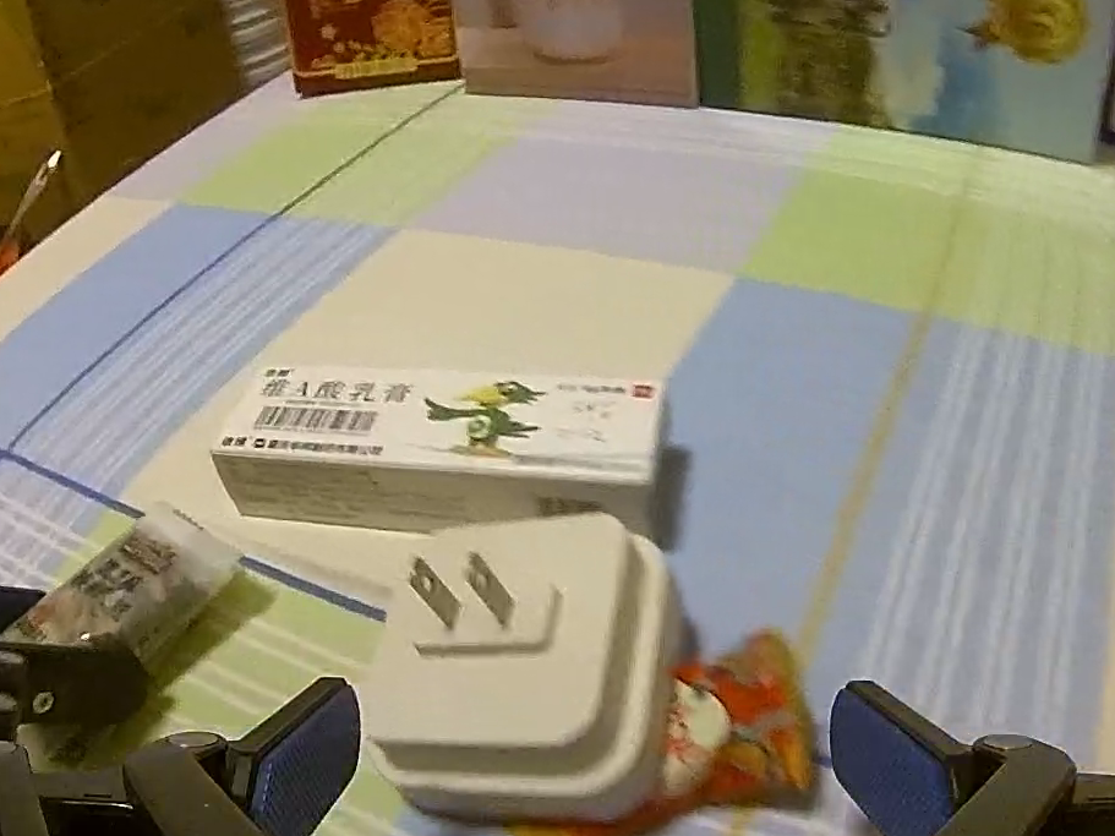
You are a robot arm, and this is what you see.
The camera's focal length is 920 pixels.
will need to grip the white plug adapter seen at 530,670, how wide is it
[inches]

The white plug adapter seen at 530,670 is roughly 2.5 in across.

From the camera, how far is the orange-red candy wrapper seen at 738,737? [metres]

The orange-red candy wrapper seen at 738,737 sits 0.183 m from the camera.

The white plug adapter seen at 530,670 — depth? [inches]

The distance between the lens and the white plug adapter seen at 530,670 is 6.9 in.

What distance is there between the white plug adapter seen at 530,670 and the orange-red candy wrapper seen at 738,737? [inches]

The vector from the white plug adapter seen at 530,670 to the orange-red candy wrapper seen at 738,737 has a length of 1.8 in.

